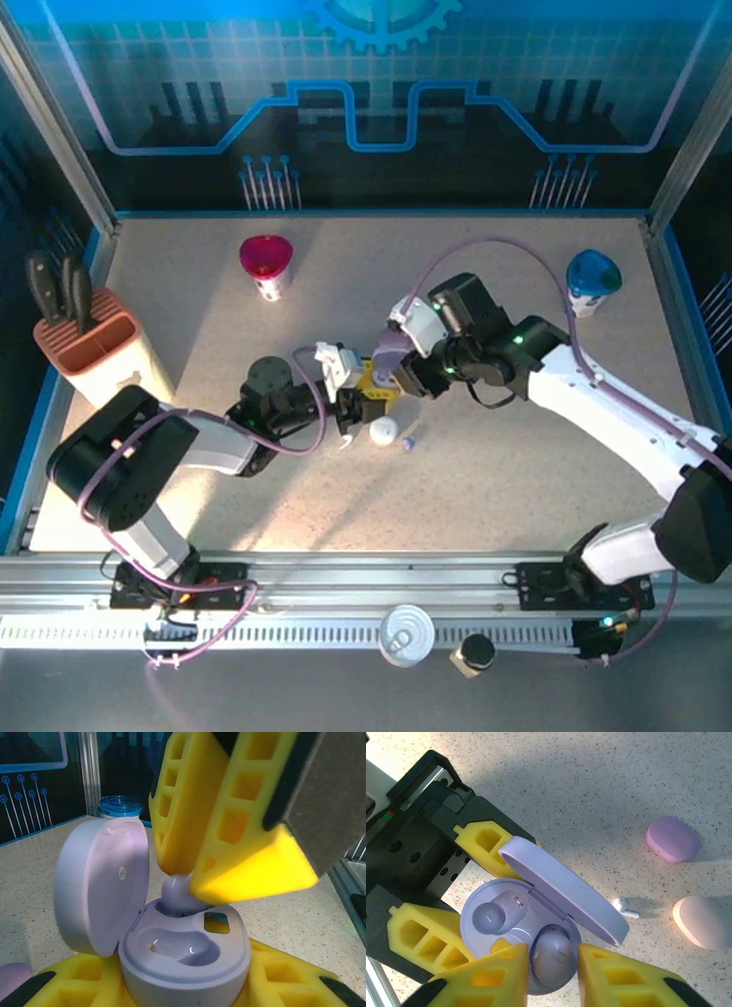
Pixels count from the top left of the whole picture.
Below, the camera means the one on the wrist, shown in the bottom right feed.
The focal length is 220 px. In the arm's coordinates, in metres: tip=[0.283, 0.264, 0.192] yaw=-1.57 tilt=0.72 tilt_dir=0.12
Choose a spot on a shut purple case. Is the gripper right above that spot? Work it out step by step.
Shut purple case: pixel (674, 838)
Going straight down, the gripper lands at: (553, 955)
Gap right in the image ≈ 0.122 m
Gap up in the image ≈ 0.109 m
Image right, in the arm's axes = (cos(yaw), sin(yaw)) = (cos(-1.57), sin(-1.57)) = (0.001, -1.000)
Image up, in the arm's axes = (-sin(yaw), cos(yaw)) = (1.000, 0.001)
Move = gap right * image right + gap up * image up = 0.122 * (0.001, -1.000) + 0.109 * (1.000, 0.001) = (0.109, -0.122) m
Target = tip + move = (0.283, 0.264) + (0.109, -0.122) = (0.392, 0.142) m
Distance to move = sqrt(0.109^2 + (-0.122)^2) = 0.164 m
Lined up (within 0.02 m)? 0.164 >= 0.02, so no
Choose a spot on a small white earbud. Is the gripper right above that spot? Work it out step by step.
Small white earbud: pixel (625, 907)
Going straight down, the gripper lands at: (553, 955)
Gap right in the image ≈ 0.065 m
Gap up in the image ≈ 0.036 m
Image right, in the arm's axes = (cos(yaw), sin(yaw)) = (cos(-1.57), sin(-1.57)) = (0.001, -1.000)
Image up, in the arm's axes = (-sin(yaw), cos(yaw)) = (1.000, 0.001)
Move = gap right * image right + gap up * image up = 0.065 * (0.001, -1.000) + 0.036 * (1.000, 0.001) = (0.036, -0.065) m
Target = tip + move = (0.283, 0.264) + (0.036, -0.065) = (0.319, 0.199) m
Distance to move = sqrt(0.036^2 + (-0.065)^2) = 0.074 m
Lined up (within 0.02 m)? 0.074 >= 0.02, so no
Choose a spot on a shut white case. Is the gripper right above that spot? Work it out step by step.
Shut white case: pixel (703, 921)
Going straight down, the gripper lands at: (553, 955)
Gap right in the image ≈ 0.139 m
Gap up in the image ≈ 0.018 m
Image right, in the arm's axes = (cos(yaw), sin(yaw)) = (cos(-1.57), sin(-1.57)) = (0.001, -1.000)
Image up, in the arm's axes = (-sin(yaw), cos(yaw)) = (1.000, 0.001)
Move = gap right * image right + gap up * image up = 0.139 * (0.001, -1.000) + 0.018 * (1.000, 0.001) = (0.018, -0.139) m
Target = tip + move = (0.283, 0.264) + (0.018, -0.139) = (0.301, 0.125) m
Distance to move = sqrt(0.018^2 + (-0.139)^2) = 0.140 m
Lined up (within 0.02 m)? 0.140 >= 0.02, so no
